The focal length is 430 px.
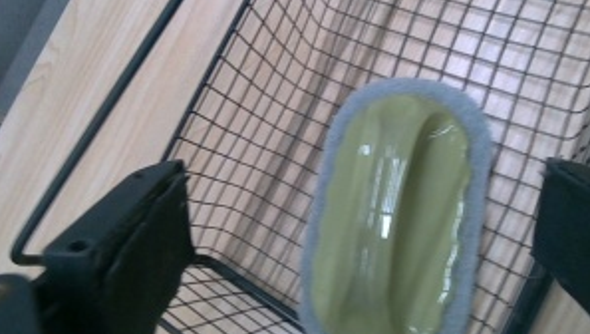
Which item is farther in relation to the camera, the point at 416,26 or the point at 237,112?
the point at 237,112

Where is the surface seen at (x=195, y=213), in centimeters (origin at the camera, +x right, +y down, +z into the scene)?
(-5.9, 2.8, 26.3)

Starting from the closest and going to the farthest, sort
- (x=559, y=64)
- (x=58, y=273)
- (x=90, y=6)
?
(x=58, y=273), (x=559, y=64), (x=90, y=6)

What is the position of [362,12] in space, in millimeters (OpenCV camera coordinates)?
(40, -90, 247)

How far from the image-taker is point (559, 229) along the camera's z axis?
8.8 cm

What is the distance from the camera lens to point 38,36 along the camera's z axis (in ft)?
4.251

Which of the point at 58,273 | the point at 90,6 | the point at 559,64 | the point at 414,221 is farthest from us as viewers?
the point at 90,6

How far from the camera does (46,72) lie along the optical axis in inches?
13.57

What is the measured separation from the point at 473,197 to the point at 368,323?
0.227 feet

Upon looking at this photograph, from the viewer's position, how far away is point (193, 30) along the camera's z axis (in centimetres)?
29.6

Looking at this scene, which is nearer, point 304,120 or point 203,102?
point 304,120

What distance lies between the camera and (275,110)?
258mm

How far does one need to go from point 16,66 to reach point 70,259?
1505 millimetres

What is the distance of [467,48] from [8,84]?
4.735ft

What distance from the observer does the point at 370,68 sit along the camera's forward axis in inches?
9.37

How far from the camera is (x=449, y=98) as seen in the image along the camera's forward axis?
0.645 feet

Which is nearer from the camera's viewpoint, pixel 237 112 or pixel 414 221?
pixel 414 221

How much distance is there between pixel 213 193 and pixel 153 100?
85 mm

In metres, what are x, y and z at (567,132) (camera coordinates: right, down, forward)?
(0.127, -0.016, 0.194)

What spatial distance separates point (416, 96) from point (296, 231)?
0.313 ft

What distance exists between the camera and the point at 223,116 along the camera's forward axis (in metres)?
0.272

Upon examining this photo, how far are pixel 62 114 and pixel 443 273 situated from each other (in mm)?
292

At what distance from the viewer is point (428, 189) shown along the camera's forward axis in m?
0.180
